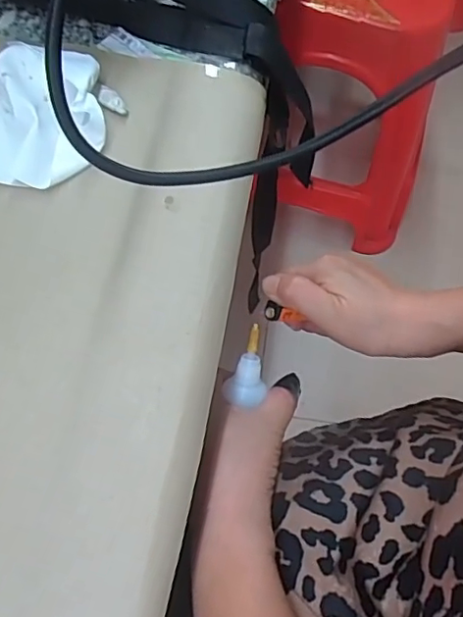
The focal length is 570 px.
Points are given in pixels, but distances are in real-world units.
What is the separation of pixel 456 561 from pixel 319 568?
0.435ft

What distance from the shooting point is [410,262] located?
132.0 cm

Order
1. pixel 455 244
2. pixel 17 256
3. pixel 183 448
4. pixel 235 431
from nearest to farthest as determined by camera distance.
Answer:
pixel 183 448 → pixel 17 256 → pixel 235 431 → pixel 455 244

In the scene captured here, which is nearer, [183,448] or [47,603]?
[47,603]

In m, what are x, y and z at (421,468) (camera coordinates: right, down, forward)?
(0.110, 0.092, 0.331)

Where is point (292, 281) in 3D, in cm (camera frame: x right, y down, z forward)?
(3.9, -1.8, 36.2)

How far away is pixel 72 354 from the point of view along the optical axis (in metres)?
0.269

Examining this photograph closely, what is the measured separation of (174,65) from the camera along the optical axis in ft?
1.133

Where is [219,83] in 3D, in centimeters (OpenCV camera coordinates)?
(-0.8, -13.9, 34.3)

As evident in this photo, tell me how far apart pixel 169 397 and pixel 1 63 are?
0.692 ft

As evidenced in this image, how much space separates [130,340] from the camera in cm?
27.3

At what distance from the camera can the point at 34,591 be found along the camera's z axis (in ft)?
0.742

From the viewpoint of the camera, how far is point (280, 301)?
373 millimetres

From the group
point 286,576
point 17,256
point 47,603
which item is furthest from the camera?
point 286,576

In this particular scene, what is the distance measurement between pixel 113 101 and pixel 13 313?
140 millimetres

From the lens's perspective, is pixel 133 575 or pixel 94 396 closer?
pixel 133 575

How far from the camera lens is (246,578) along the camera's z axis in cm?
29.0

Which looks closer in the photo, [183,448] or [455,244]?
[183,448]

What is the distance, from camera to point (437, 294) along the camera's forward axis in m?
0.368

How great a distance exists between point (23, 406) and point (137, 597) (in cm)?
9.4

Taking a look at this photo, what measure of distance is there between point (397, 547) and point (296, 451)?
11.1 centimetres

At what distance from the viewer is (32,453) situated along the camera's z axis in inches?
9.86

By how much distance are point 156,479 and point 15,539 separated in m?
0.059
